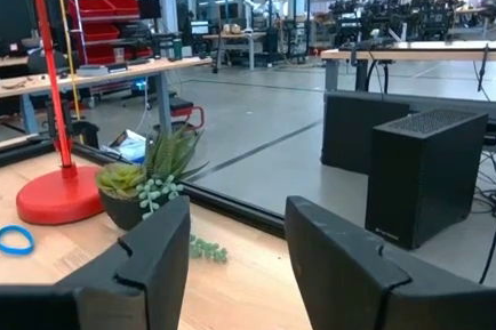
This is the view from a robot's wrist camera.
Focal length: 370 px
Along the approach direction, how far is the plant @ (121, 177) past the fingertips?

300 millimeters from the fingertips.

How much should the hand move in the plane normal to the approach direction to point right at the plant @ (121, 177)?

Move the gripper 105 millimeters left and 132 millimeters down.

